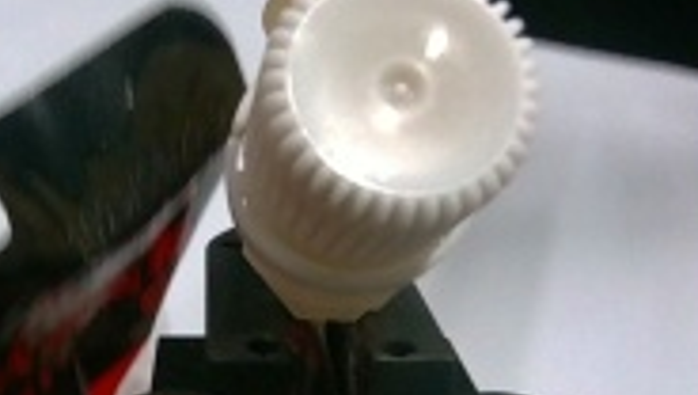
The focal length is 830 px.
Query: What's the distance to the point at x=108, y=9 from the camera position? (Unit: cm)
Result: Depth: 56.9 cm.
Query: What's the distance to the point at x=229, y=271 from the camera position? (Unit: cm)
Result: Depth: 9.6 cm.
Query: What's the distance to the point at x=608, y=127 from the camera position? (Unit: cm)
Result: Depth: 50.9 cm.
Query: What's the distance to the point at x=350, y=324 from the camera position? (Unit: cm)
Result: Depth: 8.8 cm.
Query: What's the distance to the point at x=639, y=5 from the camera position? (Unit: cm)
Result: Depth: 110.8 cm.
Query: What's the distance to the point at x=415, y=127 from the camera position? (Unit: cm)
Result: Depth: 7.7 cm.
